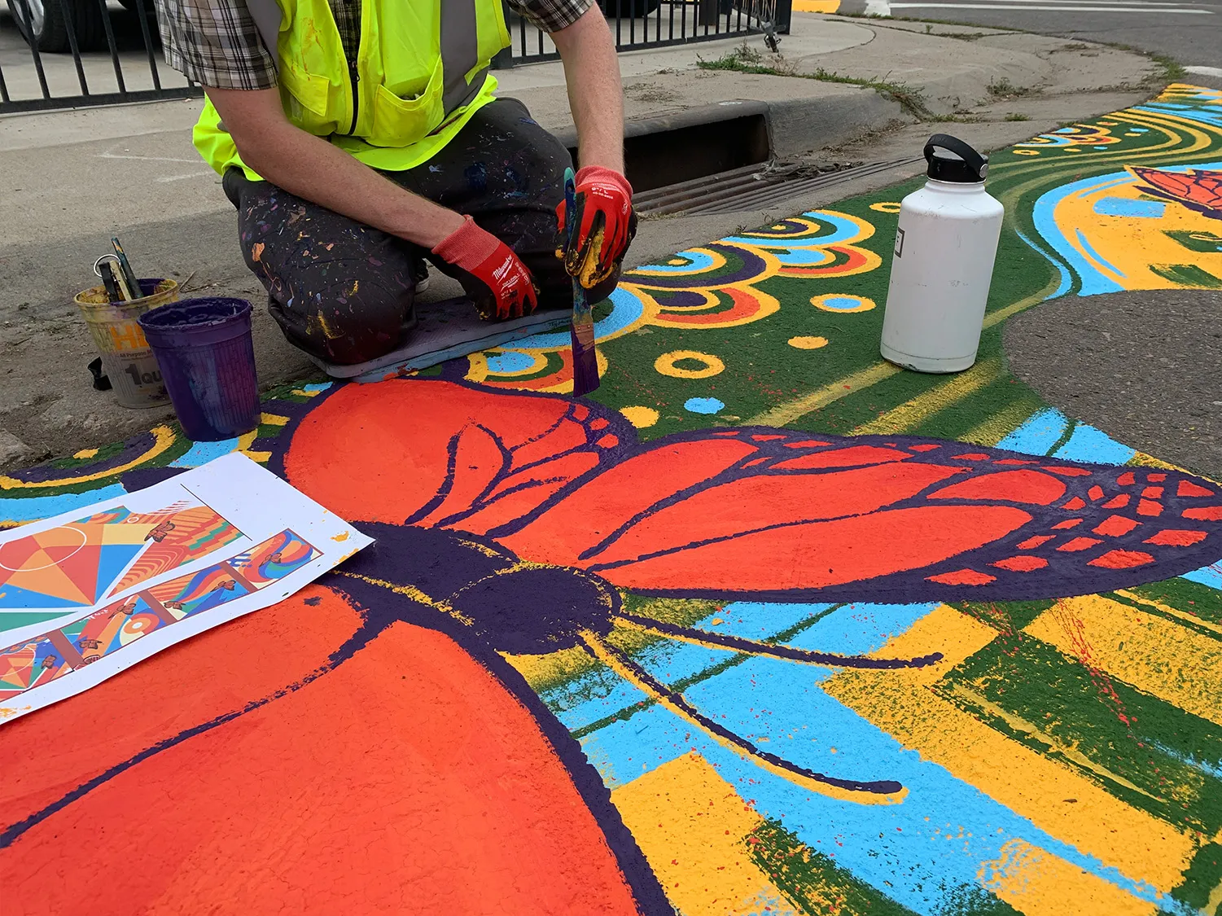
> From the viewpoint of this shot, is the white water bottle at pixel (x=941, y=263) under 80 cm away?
no
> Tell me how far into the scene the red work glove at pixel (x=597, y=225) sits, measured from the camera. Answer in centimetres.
That's 131.9 cm.
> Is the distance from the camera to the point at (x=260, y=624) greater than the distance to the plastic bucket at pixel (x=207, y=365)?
no
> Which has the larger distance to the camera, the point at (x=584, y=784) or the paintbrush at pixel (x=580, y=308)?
The paintbrush at pixel (x=580, y=308) lies farther out.
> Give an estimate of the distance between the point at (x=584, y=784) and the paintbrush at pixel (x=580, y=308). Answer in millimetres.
Around 568 mm.
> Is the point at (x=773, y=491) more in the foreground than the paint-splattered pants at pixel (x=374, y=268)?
yes
